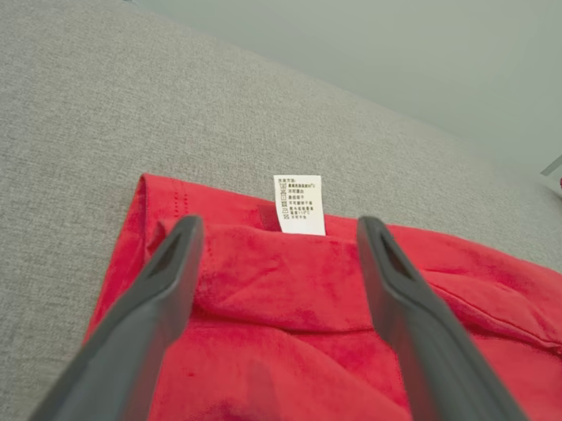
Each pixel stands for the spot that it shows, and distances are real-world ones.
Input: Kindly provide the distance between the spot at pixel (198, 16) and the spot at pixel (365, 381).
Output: I get 59.5 centimetres.
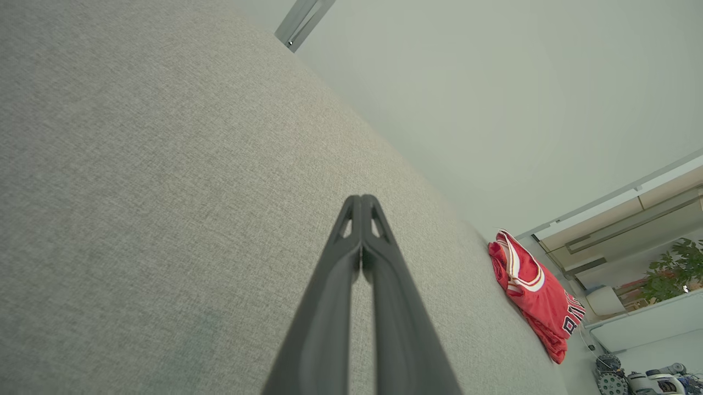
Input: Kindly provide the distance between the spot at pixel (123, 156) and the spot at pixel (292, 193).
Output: I get 10.8 centimetres.
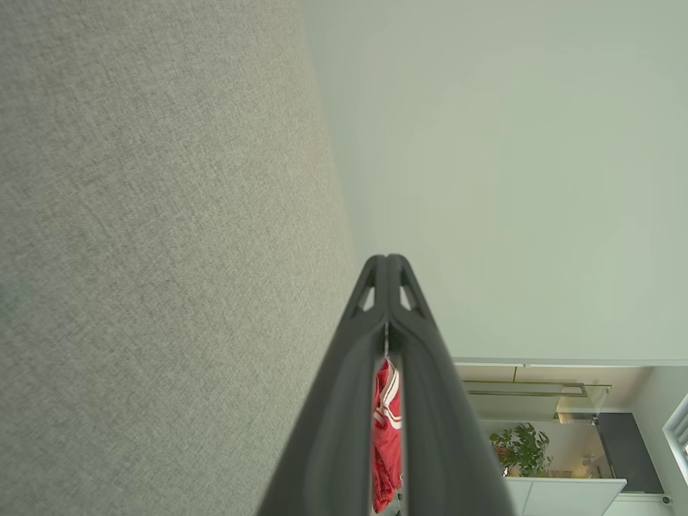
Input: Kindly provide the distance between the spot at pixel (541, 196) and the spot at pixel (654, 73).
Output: I get 26.3 centimetres.
